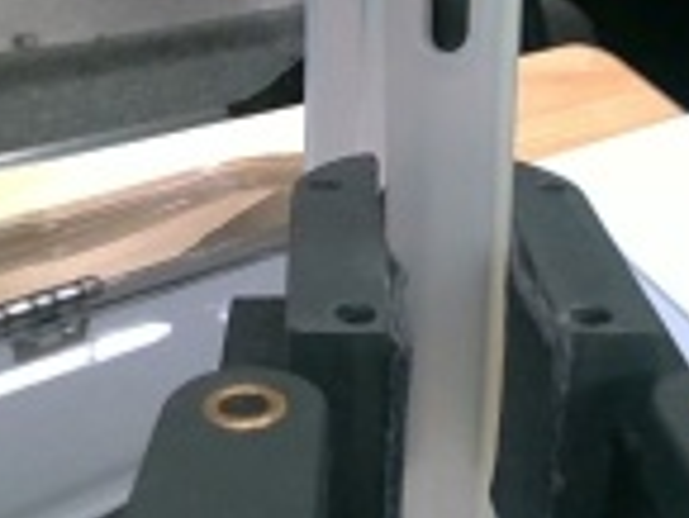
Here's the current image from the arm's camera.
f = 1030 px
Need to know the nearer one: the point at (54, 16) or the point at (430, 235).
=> point at (430, 235)
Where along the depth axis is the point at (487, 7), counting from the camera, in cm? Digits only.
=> 7.9
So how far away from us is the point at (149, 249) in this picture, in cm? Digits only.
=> 40.4
